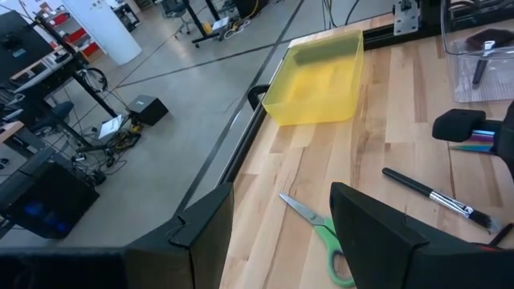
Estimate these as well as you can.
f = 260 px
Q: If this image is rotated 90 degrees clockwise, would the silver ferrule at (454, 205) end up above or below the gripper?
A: below
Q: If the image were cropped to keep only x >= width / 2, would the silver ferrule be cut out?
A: no
